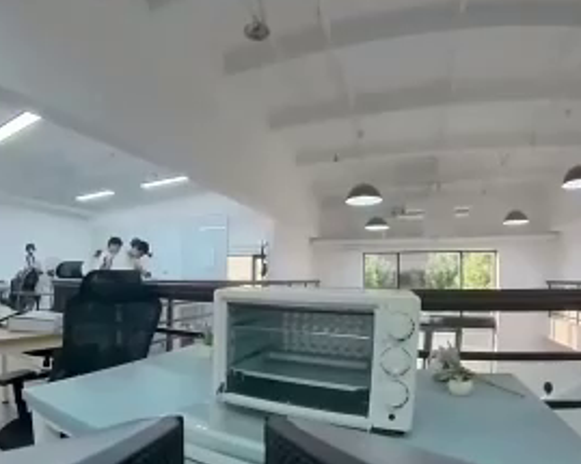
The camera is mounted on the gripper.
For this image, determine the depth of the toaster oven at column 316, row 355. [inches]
33.5
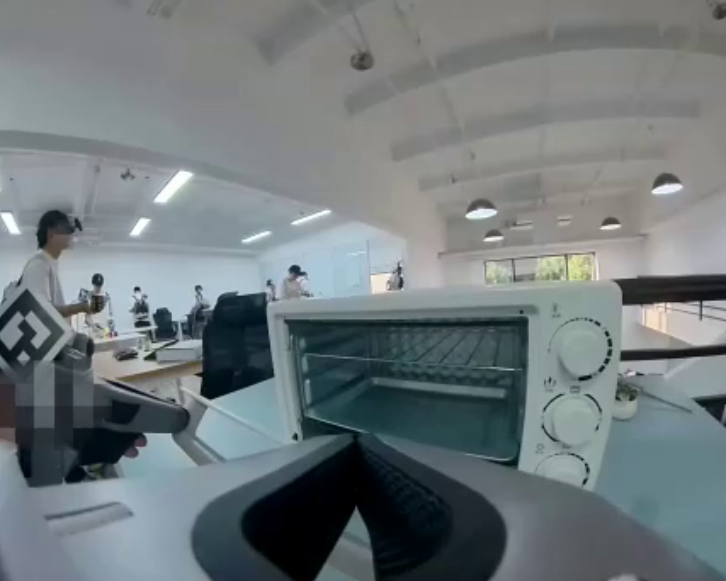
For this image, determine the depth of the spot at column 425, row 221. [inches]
217.7
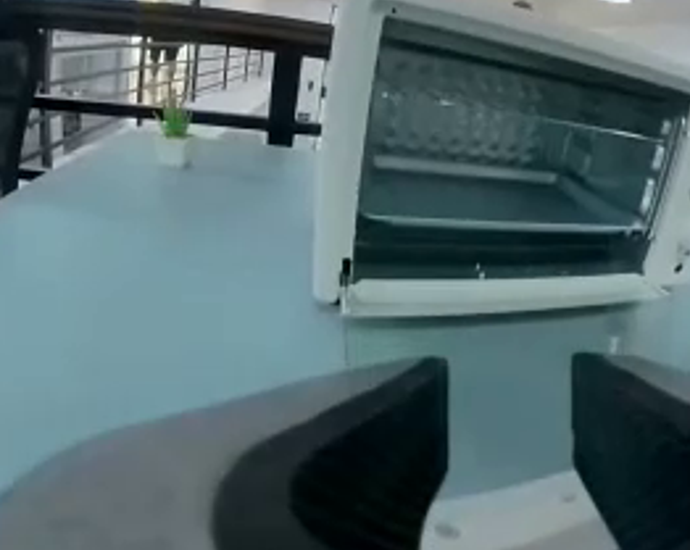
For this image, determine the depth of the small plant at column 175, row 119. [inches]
24.6
